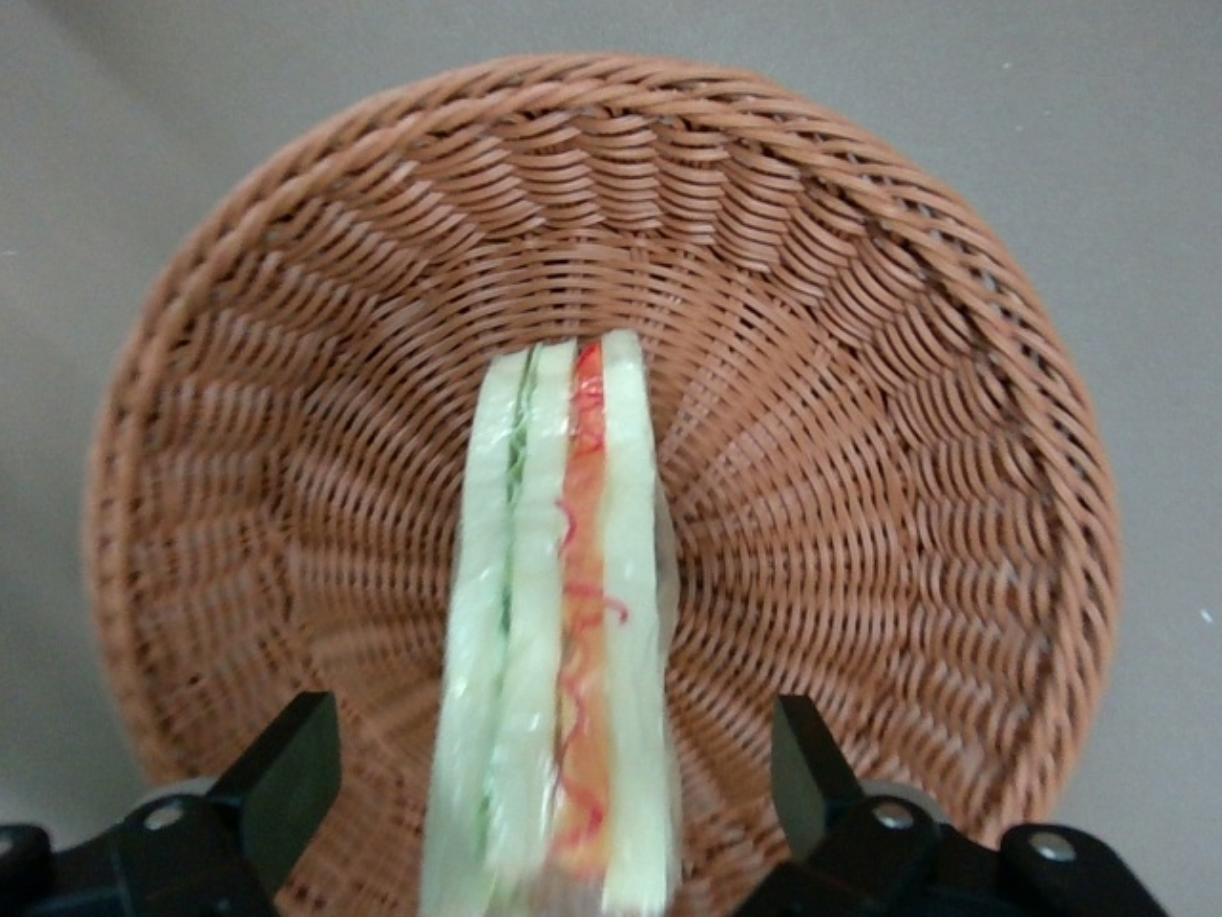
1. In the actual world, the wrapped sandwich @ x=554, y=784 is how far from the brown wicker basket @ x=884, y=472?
14.8 centimeters
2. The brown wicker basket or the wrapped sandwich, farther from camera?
The brown wicker basket
